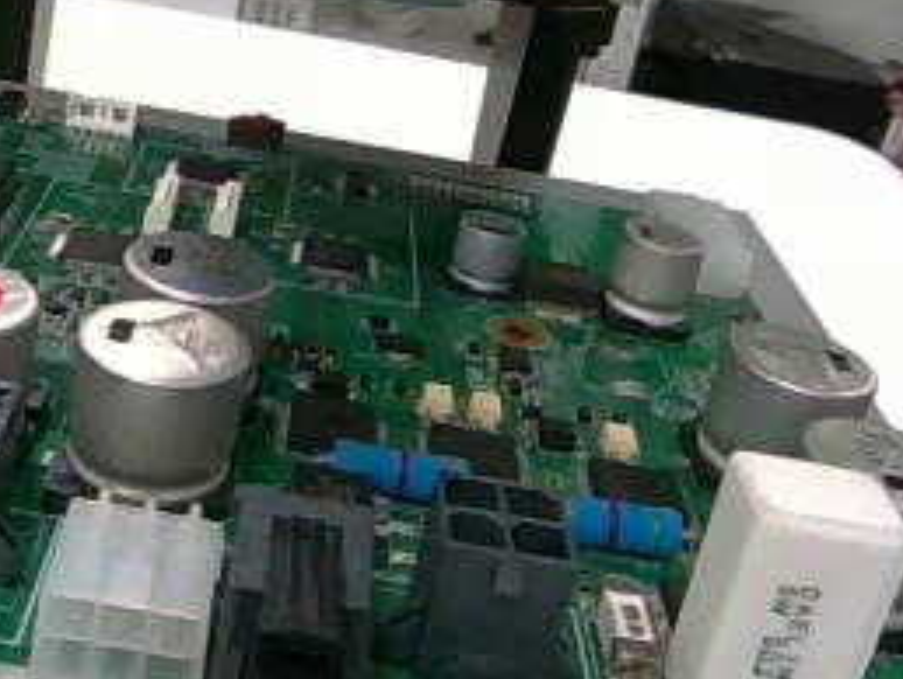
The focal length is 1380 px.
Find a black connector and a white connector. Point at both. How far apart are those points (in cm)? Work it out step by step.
Black connector: at (502, 603), depth ≈ 11.9 cm
White connector: at (131, 617), depth ≈ 11.3 cm
Difference across the image ≈ 3.1 cm
Depth difference = 11.9 − 11.3 = 0.6 cm
Straight-line distance = √(difference across the image² + depth difference²) = √(3.1² + 0.6²) = 3.2 cm
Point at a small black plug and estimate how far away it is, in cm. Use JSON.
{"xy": [295, 624], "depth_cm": 11.4}
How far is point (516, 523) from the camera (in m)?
0.12
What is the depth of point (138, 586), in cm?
11.5
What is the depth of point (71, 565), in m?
0.12
